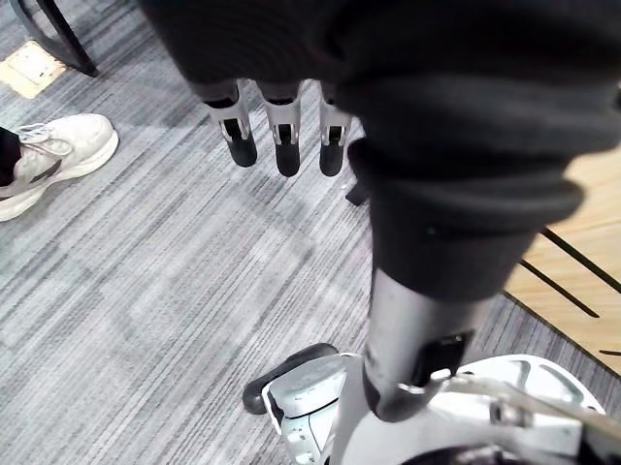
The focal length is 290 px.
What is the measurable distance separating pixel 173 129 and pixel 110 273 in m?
0.314

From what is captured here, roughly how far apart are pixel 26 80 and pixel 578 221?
1020mm

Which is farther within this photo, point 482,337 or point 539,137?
point 482,337

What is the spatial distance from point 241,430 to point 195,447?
7.7 cm

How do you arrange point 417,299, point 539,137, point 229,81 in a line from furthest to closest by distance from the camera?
point 229,81
point 417,299
point 539,137

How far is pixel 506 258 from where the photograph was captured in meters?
0.061

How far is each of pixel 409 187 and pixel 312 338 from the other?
0.522 meters

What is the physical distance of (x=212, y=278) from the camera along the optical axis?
552mm

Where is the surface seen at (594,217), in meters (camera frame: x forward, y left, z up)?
(0.338, -0.317, 0.028)

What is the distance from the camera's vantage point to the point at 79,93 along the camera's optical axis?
61.7 cm

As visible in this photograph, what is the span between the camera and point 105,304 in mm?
528

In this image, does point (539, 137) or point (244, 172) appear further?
point (244, 172)

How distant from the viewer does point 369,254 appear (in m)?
0.592

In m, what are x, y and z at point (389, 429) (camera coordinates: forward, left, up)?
(0.120, -0.029, -0.077)

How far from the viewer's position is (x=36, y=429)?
18.72 inches

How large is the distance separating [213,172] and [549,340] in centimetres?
76.7

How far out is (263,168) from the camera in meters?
0.615

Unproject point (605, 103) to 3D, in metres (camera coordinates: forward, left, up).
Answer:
(0.046, -0.046, 0.022)

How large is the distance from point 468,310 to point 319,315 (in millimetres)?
500

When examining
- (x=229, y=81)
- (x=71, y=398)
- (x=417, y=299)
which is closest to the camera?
(x=417, y=299)

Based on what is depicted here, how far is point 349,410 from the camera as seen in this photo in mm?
136

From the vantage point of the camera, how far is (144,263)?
0.549 m

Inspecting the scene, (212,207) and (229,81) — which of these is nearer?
(229,81)
